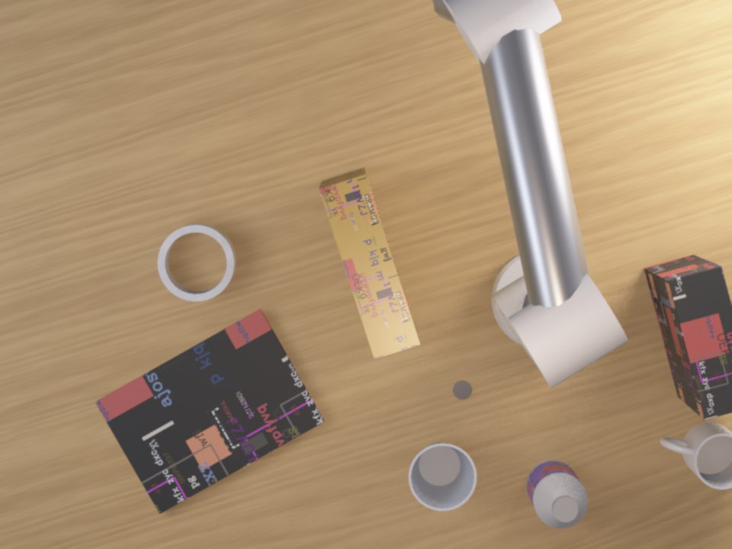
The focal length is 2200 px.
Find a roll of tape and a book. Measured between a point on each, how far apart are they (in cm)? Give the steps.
Roll of tape: at (174, 284), depth: about 270.4 cm
Book: at (210, 411), depth: about 273.4 cm
Offset across the image: about 16.3 cm
Depth offset = 273.4 - 270.4 = 3.0 cm
Straight-line distance = sqrt(offset across the image^2 + depth offset^2) = sqrt(16.3^2 + 3.0^2) = 16.6 cm
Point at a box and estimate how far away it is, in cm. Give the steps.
Pixel: (369, 264)
Opposite edges: (340, 175), (397, 352)
Size in pixels = sqrt((397 - 340)^2 + (352 - 175)^2) = 186 px
True size: about 21.0 cm
Depth = focal length * true size / size in pixels = 2200 * 21.0 / 186 = 248.4 cm
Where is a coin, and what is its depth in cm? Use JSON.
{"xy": [462, 390], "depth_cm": 275.2}
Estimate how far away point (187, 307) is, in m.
2.745
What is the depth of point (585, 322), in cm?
241.1
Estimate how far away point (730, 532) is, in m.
2.770
